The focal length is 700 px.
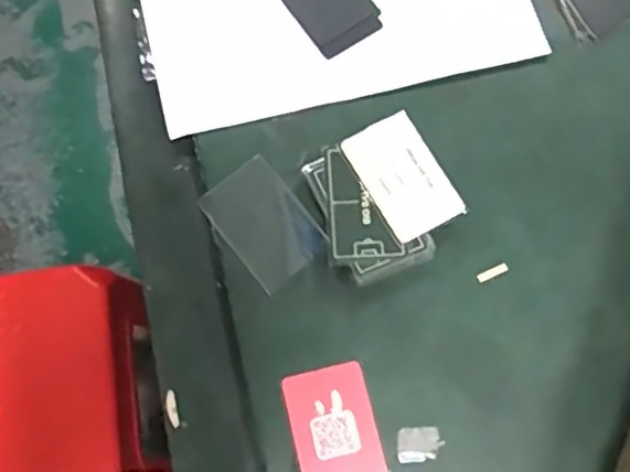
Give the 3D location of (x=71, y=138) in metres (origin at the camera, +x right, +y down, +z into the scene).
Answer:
(-0.457, -0.183, 1.297)

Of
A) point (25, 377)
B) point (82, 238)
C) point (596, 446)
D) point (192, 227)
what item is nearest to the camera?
point (596, 446)

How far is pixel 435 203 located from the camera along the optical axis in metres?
0.479

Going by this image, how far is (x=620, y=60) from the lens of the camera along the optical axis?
1.733 feet

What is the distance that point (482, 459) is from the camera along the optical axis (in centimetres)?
45.1

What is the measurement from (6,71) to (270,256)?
1124 mm

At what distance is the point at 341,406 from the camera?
1.501 feet

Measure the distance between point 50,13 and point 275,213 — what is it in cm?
114.8

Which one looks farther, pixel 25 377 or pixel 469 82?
pixel 25 377

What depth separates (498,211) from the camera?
497mm

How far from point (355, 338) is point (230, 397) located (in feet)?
0.307

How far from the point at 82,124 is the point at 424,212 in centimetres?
98.1

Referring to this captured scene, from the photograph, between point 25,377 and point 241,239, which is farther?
point 25,377

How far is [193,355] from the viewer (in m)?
0.475

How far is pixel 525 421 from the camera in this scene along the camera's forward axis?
0.456 meters

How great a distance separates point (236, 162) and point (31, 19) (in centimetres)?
113.3

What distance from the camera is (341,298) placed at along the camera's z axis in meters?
0.476

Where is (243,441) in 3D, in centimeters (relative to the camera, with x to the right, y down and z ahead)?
(-4.7, 13.6, 46.0)

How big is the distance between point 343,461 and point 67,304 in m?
0.454

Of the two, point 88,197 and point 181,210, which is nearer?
point 181,210

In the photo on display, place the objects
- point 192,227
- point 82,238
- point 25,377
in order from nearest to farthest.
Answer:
point 192,227 < point 25,377 < point 82,238

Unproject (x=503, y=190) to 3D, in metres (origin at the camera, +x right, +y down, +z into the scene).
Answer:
(0.135, -0.033, 0.502)

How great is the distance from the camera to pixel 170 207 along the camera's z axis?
50.6 centimetres
